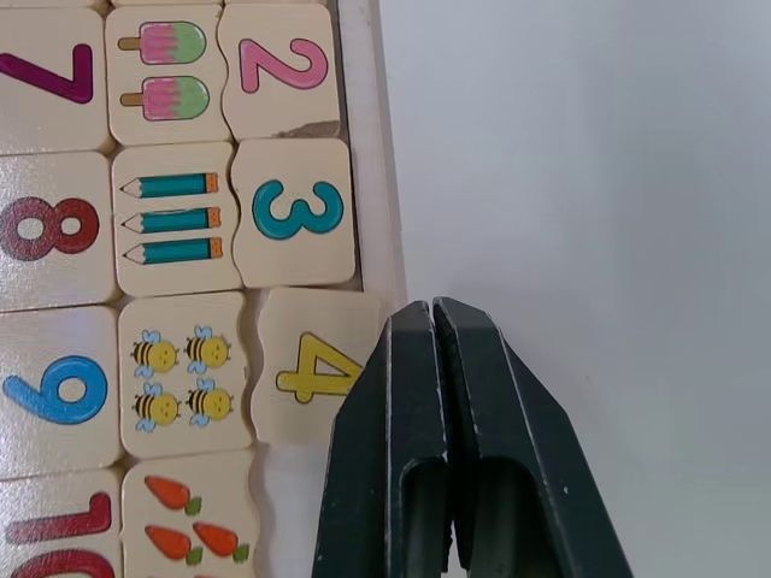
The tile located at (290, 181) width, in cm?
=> 3 cm
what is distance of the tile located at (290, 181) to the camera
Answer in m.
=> 0.11 m
